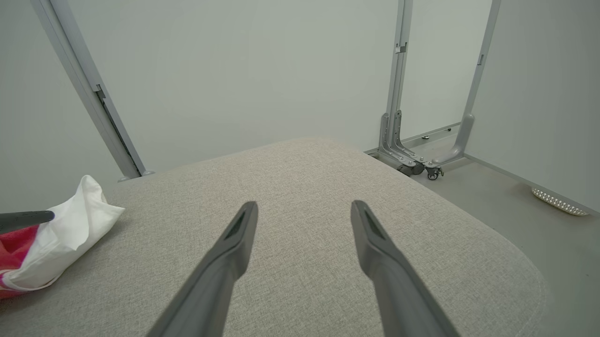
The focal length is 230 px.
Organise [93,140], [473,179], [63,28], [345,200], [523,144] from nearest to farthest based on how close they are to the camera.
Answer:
[345,200]
[63,28]
[93,140]
[523,144]
[473,179]

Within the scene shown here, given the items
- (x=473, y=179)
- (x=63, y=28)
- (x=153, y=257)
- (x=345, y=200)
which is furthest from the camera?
(x=473, y=179)

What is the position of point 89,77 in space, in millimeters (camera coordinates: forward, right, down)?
(576, -536, -232)

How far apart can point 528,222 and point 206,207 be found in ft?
3.40

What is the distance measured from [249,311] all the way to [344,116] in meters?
0.87

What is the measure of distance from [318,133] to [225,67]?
41.9 cm

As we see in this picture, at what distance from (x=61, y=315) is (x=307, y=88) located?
2.646ft

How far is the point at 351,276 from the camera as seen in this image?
0.696 feet

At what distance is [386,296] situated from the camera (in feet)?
0.22

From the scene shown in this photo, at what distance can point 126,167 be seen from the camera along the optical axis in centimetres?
71.5

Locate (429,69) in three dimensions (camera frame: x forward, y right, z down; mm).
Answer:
(1038, 590, -442)

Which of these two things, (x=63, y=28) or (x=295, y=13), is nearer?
(x=63, y=28)

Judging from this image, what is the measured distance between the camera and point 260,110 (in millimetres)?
805

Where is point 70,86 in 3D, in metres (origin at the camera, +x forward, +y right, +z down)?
(0.568, -0.582, -0.207)

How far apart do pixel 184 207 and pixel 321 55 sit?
0.70m

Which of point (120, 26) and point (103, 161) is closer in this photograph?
point (120, 26)

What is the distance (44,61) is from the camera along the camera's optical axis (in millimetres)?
523

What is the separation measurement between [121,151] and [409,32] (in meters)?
1.11

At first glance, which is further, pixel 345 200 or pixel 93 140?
pixel 93 140

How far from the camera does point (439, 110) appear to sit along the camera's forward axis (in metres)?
1.19

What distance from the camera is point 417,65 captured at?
100.1cm

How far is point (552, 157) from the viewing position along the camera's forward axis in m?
0.68

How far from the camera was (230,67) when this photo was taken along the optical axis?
70.4cm
